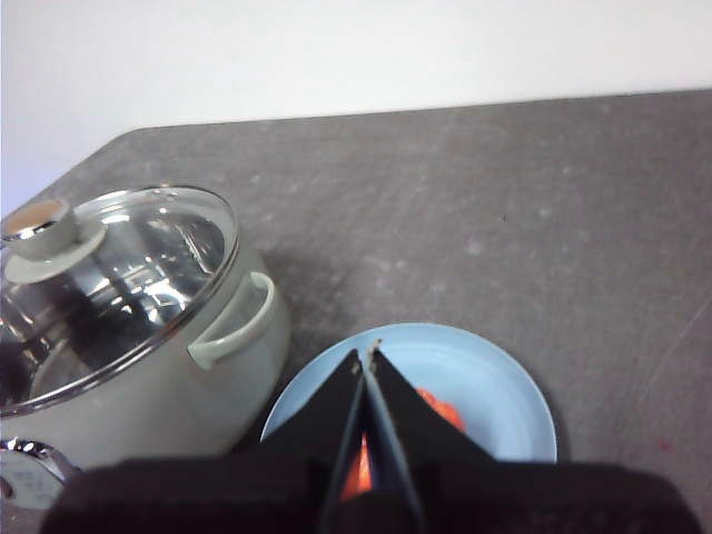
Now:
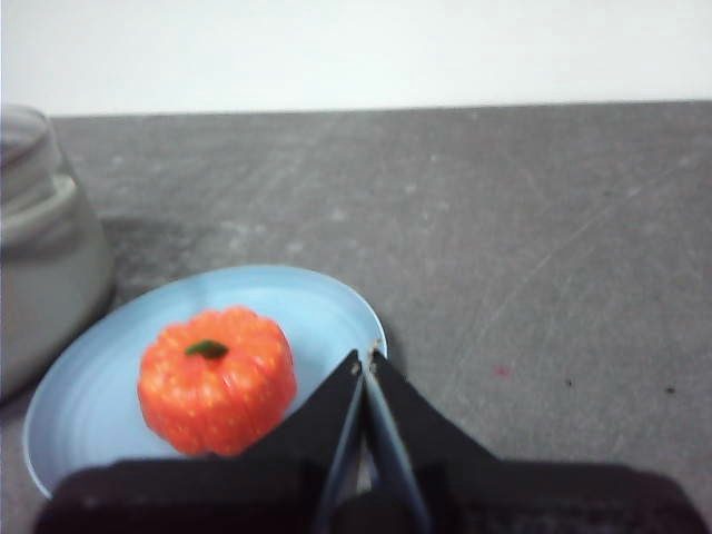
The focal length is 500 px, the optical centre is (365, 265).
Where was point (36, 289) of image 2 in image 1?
[248, 369]
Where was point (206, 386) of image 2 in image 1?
hidden
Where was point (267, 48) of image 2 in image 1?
[382, 50]
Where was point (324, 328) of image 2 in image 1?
[483, 388]
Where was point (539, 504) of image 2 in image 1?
on the gripper
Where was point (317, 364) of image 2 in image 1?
[482, 427]
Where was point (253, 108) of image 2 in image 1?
[368, 108]
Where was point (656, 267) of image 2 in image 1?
out of view
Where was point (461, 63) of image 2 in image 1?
[590, 51]
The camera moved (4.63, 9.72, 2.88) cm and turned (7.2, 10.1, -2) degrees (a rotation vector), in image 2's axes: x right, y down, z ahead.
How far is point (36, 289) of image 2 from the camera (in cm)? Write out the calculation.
In image 1: (248, 369)
Lens distortion: small
Without the rotation = (248, 369) rotated by (-7.2, -10.1, 2) degrees = (138, 439)
Shift in y = 439 − 289 = 150 px
Pixels from centre = 439 − 265 = 174 px
Depth = (focal length × move down − pixels from centre × move ahead) ÷ shift = (500 × 9.72 − 174 × 2.88) ÷ 150 = (4860 − 501.12) ÷ 150 = 4358.88 ÷ 150 = 29.1 cm
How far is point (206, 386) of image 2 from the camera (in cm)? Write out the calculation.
In image 1: hidden, so can't triangulate
Depth ≈ 24.0 cm
